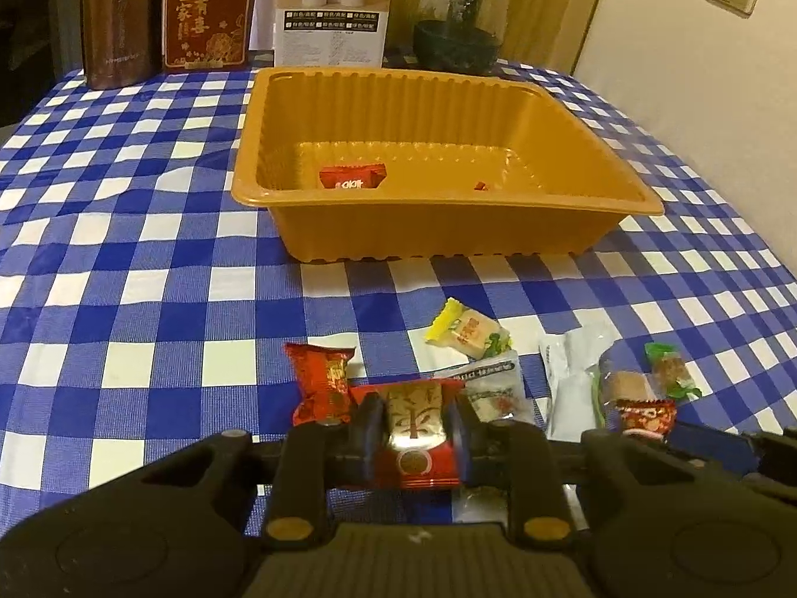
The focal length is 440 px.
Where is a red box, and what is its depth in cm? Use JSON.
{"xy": [210, 9], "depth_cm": 40.2}
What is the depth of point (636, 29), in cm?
56.5
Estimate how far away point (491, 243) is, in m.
0.285
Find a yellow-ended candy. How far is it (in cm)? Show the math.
Pixel: (469, 330)
Edge pixels: (461, 353), (482, 313)
Apparent size = sqrt((482 - 461)**2 + (353 - 313)**2) = 45 px
Physical size ~ 2.6 cm
Distance = focal length * physical size / apparent size = 440 * 2.6 / 45 = 25.4 cm
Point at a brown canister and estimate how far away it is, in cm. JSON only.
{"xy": [118, 12], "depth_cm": 34.2}
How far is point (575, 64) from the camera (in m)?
0.724
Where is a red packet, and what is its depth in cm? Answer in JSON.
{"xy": [322, 383], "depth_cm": 18.7}
